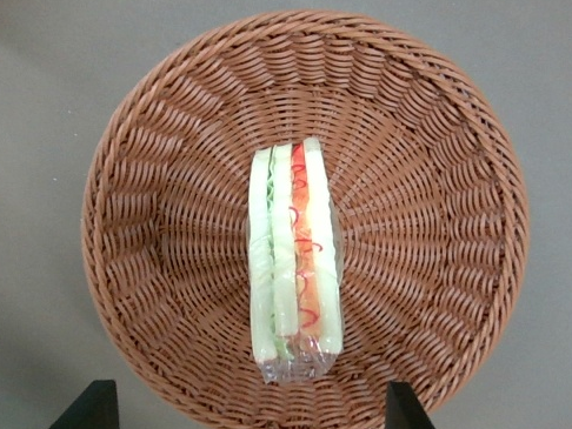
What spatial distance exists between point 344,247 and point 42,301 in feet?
0.805

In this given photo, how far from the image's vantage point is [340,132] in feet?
1.091

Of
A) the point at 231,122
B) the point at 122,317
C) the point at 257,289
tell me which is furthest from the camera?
the point at 231,122

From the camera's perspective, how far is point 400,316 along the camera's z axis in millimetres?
344

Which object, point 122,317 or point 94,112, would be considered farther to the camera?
point 94,112

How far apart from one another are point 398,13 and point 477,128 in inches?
4.36

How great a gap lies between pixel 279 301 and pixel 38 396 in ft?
0.876

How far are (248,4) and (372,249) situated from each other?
20.0 centimetres

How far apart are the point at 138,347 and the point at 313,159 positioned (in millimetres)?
179

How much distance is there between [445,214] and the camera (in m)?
0.338

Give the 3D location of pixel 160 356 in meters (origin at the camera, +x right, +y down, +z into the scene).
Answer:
(-0.090, 0.102, 0.322)

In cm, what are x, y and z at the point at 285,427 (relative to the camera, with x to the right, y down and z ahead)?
(0.0, 15.3, 31.8)

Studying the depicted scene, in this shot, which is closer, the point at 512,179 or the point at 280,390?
the point at 512,179

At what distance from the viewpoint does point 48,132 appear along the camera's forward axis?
0.352 metres

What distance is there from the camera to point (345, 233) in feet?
1.105

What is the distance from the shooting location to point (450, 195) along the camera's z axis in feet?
1.092

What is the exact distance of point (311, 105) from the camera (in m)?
0.332

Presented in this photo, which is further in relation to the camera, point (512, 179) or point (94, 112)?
point (94, 112)

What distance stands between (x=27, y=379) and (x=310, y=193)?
11.41 inches

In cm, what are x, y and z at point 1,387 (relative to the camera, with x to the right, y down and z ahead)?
(-23.8, 14.5, 37.3)

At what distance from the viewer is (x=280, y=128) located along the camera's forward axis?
333 millimetres

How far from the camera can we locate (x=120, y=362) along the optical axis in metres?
0.368

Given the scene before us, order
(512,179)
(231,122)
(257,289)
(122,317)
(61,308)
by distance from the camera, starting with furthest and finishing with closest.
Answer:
(61,308)
(231,122)
(122,317)
(512,179)
(257,289)
